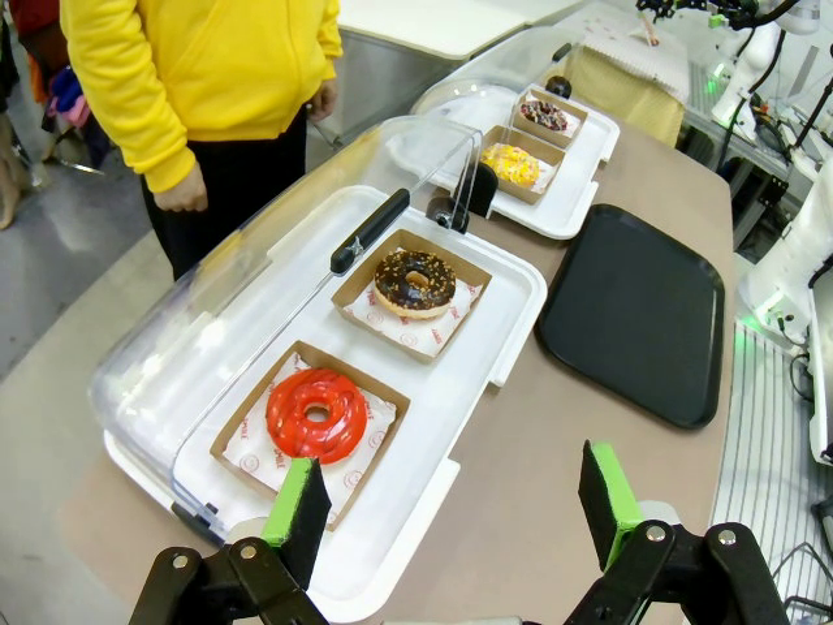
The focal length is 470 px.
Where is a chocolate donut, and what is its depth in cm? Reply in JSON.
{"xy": [414, 283], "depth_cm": 52.4}
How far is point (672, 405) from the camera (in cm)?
51.2
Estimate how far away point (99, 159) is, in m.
1.873
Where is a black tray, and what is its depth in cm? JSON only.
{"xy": [631, 315], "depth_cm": 59.0}
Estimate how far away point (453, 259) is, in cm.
56.2
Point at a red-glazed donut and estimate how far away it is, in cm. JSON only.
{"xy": [328, 439], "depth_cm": 39.2}
